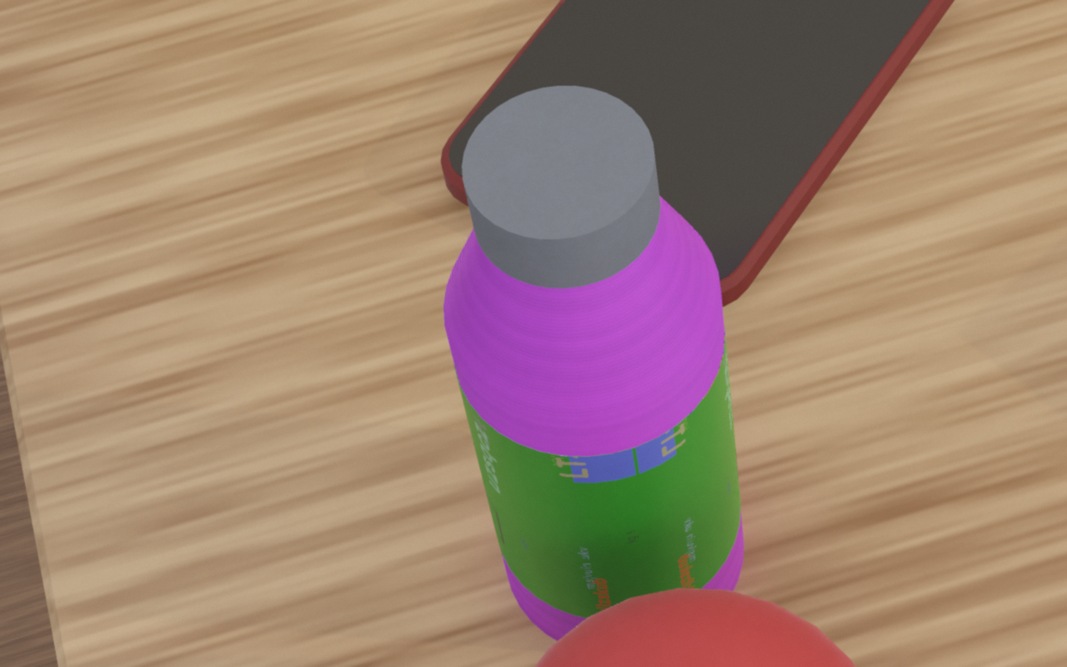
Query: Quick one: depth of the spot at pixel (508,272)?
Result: Approximately 40.4 cm.
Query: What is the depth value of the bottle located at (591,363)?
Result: Approximately 41.3 cm.
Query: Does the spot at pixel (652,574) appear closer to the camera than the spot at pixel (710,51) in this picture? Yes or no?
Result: Yes.
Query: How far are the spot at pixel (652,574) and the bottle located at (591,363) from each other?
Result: Approximately 6.6 cm.
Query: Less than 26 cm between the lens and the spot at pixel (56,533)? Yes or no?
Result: No.
